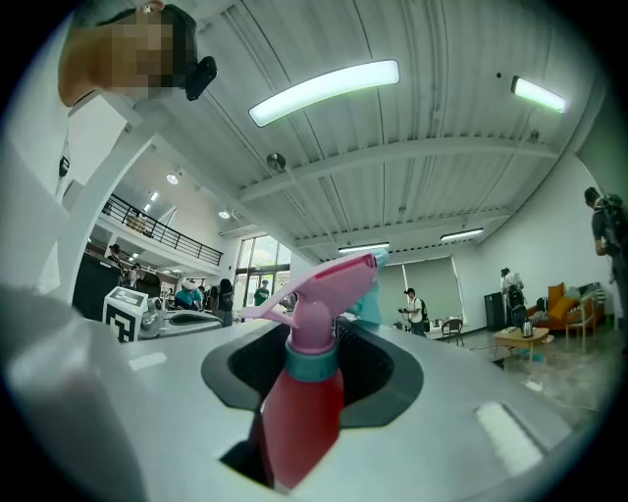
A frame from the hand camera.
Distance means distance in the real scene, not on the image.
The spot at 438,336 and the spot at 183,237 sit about 36.3 ft from each other.
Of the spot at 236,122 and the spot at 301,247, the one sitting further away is the spot at 301,247.
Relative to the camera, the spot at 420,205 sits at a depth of 8.0 ft.
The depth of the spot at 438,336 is 10.4 ft.
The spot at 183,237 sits 20.1 ft from the camera.
